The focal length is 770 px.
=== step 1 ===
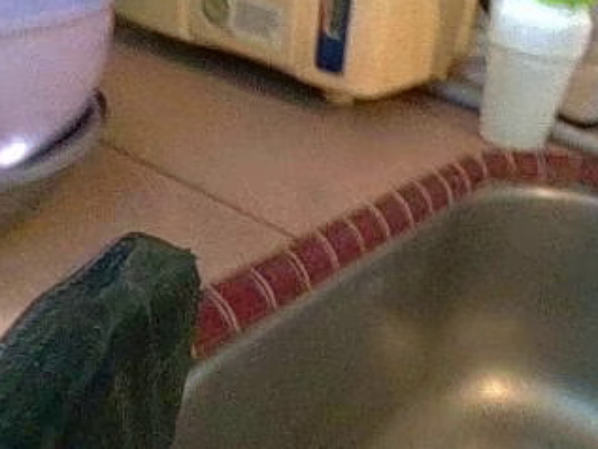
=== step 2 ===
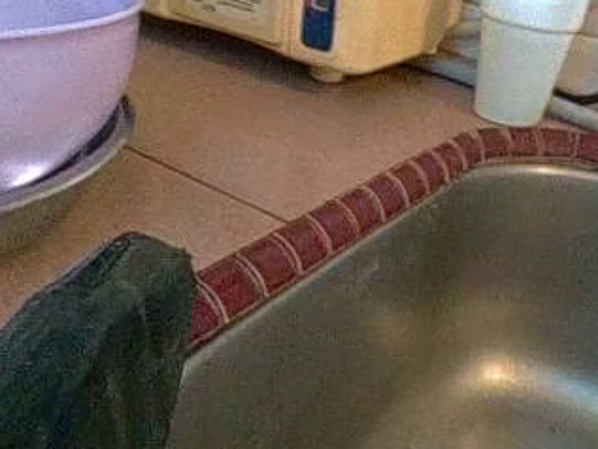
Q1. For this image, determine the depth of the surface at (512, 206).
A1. About 39.0 centimeters.

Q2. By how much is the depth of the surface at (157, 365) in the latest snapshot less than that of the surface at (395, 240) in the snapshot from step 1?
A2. 25.5 centimeters.

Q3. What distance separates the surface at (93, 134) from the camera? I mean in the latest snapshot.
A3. About 27.3 centimeters.

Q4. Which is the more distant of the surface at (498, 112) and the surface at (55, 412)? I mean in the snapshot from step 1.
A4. The surface at (498, 112).

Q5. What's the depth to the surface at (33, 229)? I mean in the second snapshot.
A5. About 24.7 centimeters.

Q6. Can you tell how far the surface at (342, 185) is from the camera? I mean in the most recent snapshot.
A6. About 32.1 centimeters.

